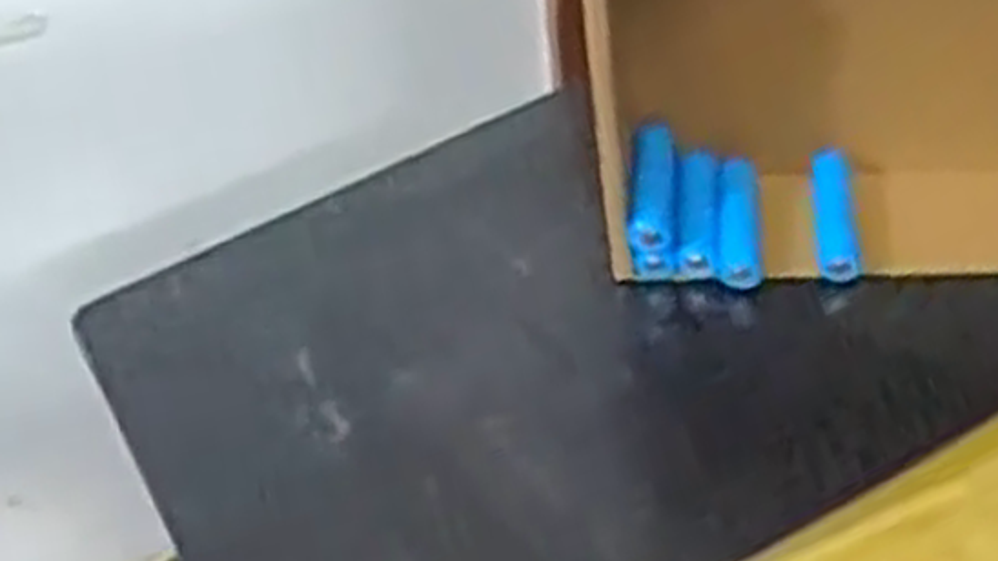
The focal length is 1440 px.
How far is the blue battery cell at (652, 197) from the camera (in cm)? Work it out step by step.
Edges: (656, 122), (647, 270)
Actual size ≈ 5.0 cm
Size in the image = √((656 − 647)² + (270 − 122)²) = 148 px
Distance = focal length × actual size ÷ size in the image = 1440 × 5.0 ÷ 148 = 48.6 cm
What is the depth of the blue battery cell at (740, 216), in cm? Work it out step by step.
Edges: (741, 158), (740, 290)
Actual size ≈ 4.5 cm
Size in the image = √((741 − 740)² + (290 − 158)²) = 132 px
Distance = focal length × actual size ÷ size in the image = 1440 × 4.5 ÷ 132 = 49.1 cm
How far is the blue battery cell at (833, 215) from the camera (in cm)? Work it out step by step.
Edges: (827, 148), (841, 283)
Actual size ≈ 4.6 cm
Size in the image = √((841 − 827)² + (283 − 148)²) = 136 px
Distance = focal length × actual size ÷ size in the image = 1440 × 4.6 ÷ 136 = 48.7 cm
